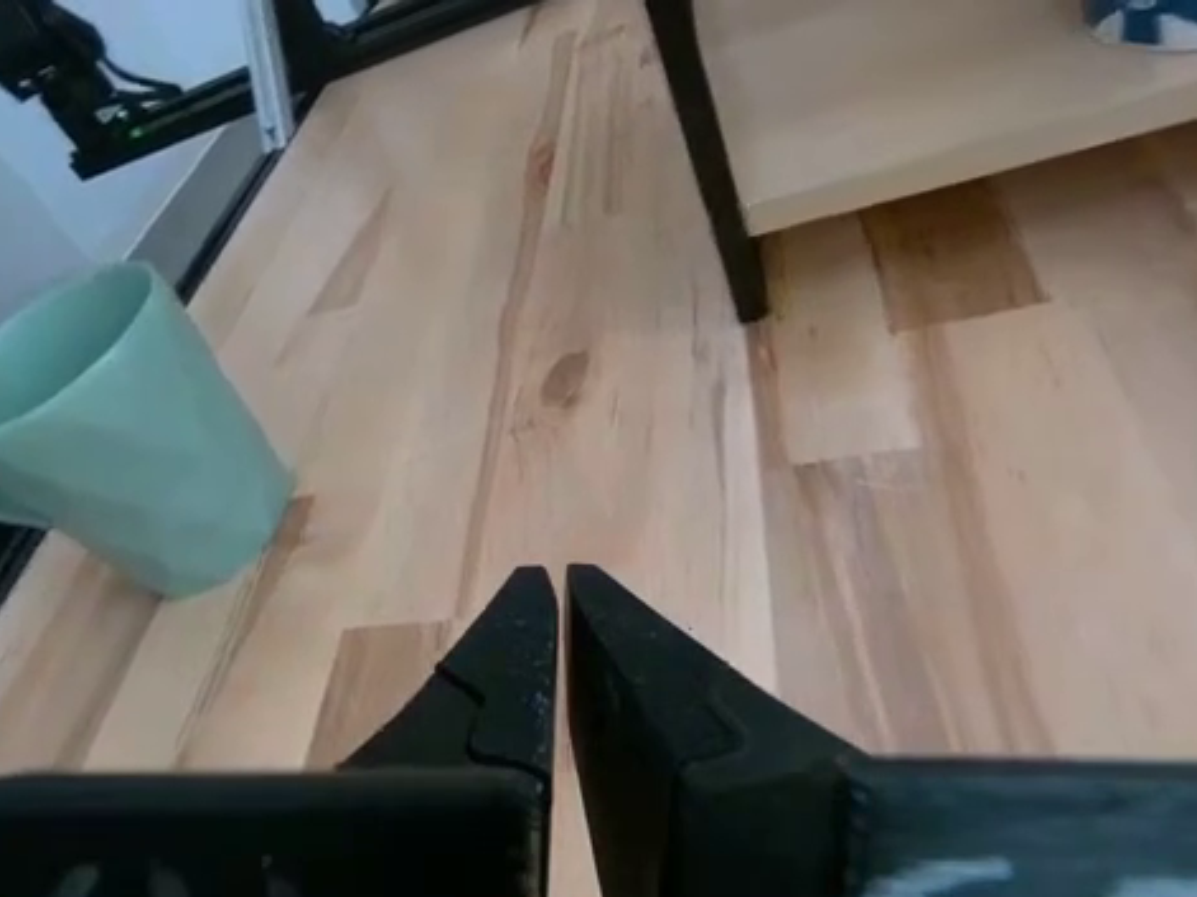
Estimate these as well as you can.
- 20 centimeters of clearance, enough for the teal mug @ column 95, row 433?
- Yes
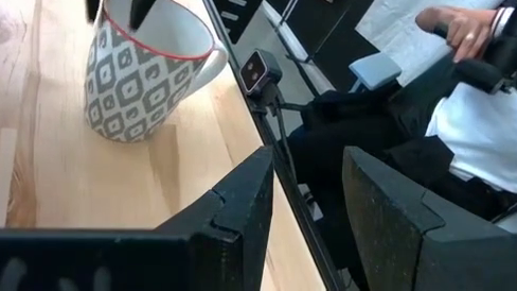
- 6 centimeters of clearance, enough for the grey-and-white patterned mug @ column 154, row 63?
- No
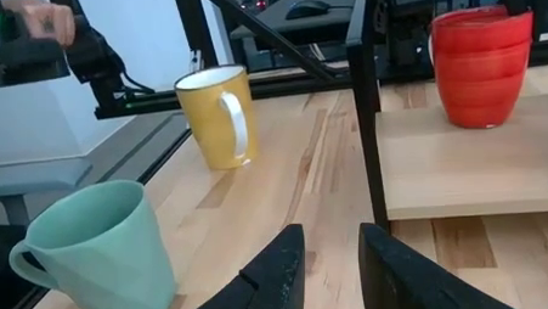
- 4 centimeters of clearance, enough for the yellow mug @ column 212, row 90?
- No
